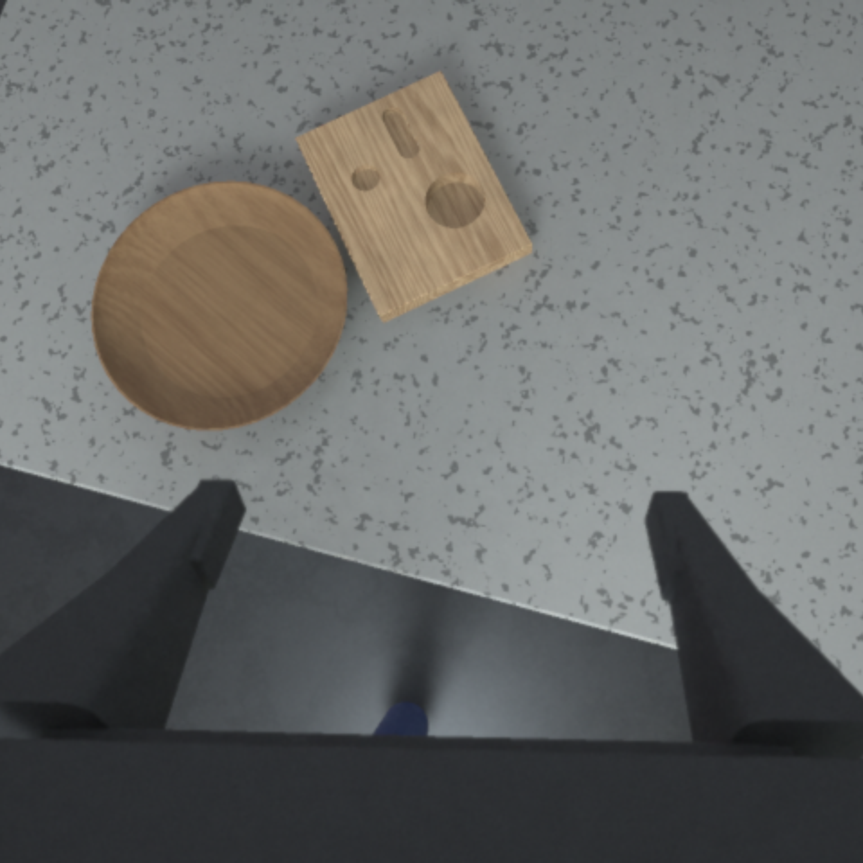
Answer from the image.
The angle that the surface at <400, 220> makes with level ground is 0 degrees.
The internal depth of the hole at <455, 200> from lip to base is 10 mm.
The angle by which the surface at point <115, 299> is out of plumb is 61 degrees.
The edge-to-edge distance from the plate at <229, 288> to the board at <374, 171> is 6 mm.
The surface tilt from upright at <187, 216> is 64 degrees.
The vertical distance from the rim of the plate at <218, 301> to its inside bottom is 12 mm.
